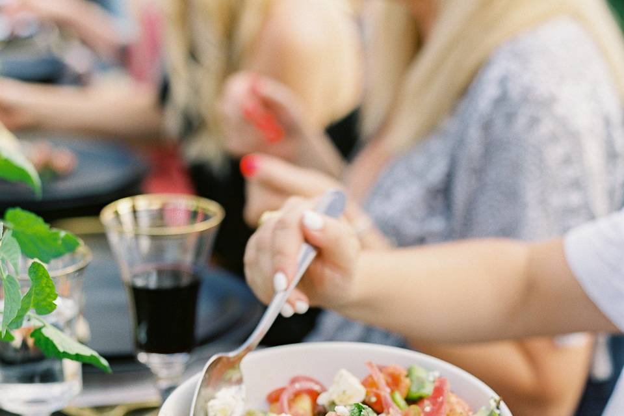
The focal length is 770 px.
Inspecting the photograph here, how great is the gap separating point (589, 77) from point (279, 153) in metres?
0.63

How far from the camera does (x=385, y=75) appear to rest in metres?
1.62

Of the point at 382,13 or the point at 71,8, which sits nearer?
the point at 382,13

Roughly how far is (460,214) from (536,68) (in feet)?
0.84

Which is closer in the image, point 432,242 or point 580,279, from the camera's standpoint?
point 580,279

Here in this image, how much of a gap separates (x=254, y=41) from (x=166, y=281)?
48.1 inches

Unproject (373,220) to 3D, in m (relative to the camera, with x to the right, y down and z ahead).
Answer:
(0.10, 0.02, 1.32)

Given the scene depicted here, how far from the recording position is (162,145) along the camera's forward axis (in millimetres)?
2574

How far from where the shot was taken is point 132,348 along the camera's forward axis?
3.02 ft

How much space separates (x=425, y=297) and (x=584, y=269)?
0.57 ft

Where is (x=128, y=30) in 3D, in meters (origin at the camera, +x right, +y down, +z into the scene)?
(-0.91, -0.88, 3.81)

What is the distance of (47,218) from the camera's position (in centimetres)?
151

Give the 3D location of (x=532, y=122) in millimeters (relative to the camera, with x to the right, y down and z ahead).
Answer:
(319, -124, 1120)

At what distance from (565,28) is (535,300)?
1.72ft

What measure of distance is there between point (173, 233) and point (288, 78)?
1085 millimetres

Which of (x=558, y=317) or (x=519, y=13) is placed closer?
(x=558, y=317)

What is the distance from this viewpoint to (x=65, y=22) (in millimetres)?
3064

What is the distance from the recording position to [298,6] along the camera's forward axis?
1824mm

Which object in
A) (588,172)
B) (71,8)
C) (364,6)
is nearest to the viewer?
(588,172)

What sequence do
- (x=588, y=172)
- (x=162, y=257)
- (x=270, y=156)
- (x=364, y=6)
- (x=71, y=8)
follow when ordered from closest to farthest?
(x=162, y=257)
(x=588, y=172)
(x=270, y=156)
(x=364, y=6)
(x=71, y=8)

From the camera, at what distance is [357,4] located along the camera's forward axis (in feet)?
8.17

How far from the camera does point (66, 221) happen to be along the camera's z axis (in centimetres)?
149

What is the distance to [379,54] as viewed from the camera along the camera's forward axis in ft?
5.34
